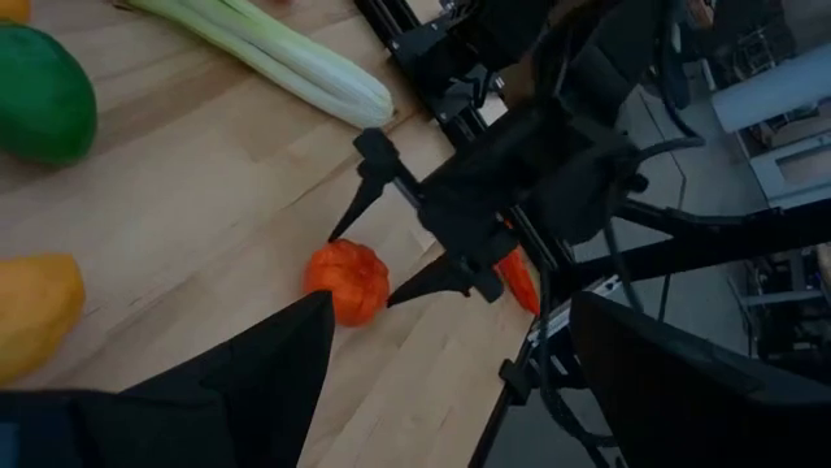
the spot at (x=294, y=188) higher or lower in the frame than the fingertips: higher
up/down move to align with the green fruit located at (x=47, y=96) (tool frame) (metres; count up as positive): 0.050
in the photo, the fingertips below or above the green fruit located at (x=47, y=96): below
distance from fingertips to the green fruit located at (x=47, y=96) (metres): 0.290
